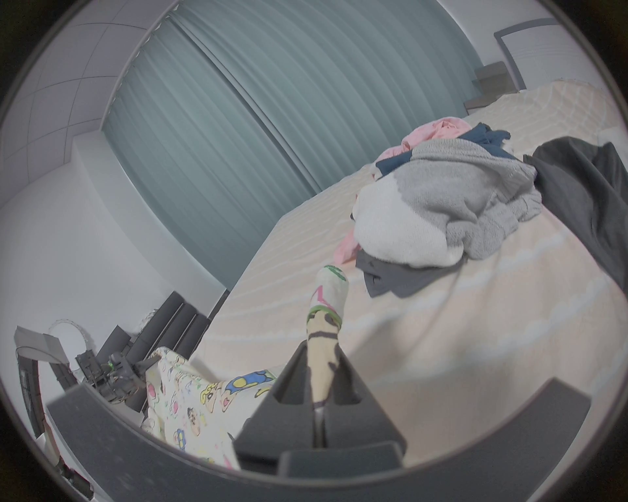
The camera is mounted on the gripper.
<question>Does the spot at (416,326) or the spot at (337,203) sit farther from the camera?</question>
<answer>The spot at (337,203)</answer>
<question>Please report the distance between the lens and the spot at (373,276). A rough figure will do.</question>
<answer>Approx. 22 cm</answer>
<question>Distance from camera: which is greater, the spot at (379,207) or the spot at (201,315)?</question>
<answer>The spot at (201,315)</answer>
<question>the spot at (418,385) or the spot at (316,171) nearer to camera</question>
<answer>The spot at (418,385)</answer>
<question>How far apart are the spot at (201,315) and the spot at (337,203) in real space, point to point? A rough figure will do.</question>
<answer>Approx. 185 cm</answer>
<question>Between the spot at (316,171) and the spot at (379,207), how far is it? A rough figure will do.</question>
<answer>Approx. 110 cm</answer>
